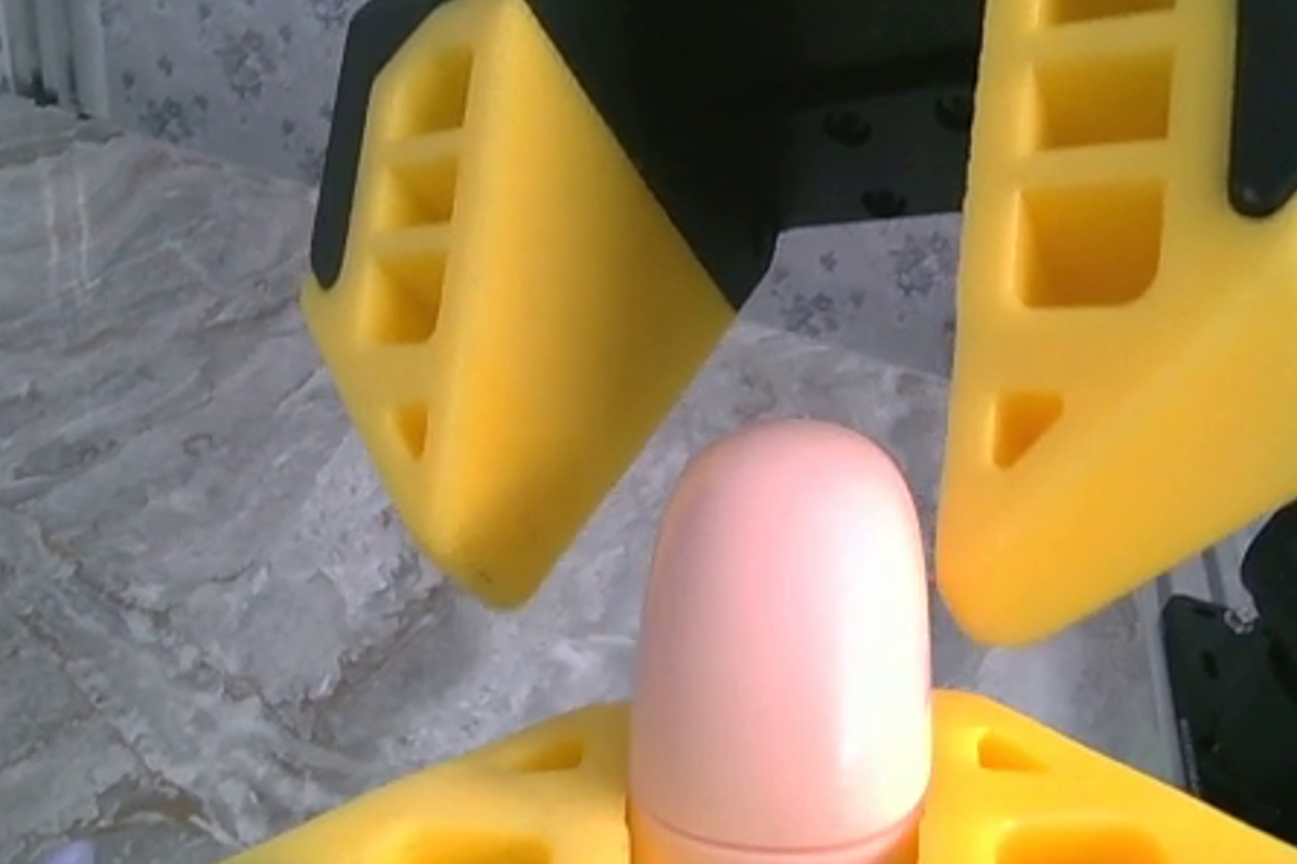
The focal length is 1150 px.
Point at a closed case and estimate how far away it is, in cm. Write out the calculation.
Position in the image: (783, 635)
Edge pixels: (632, 730), (932, 730)
Apparent size = 932 - 632 = 300 px
Actual size ~ 1.9 cm
Depth = focal length * actual size / apparent size = 1150 * 1.9 / 300 = 7.3 cm
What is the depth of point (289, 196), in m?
0.685
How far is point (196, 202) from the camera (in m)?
0.658
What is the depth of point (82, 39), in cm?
75.6
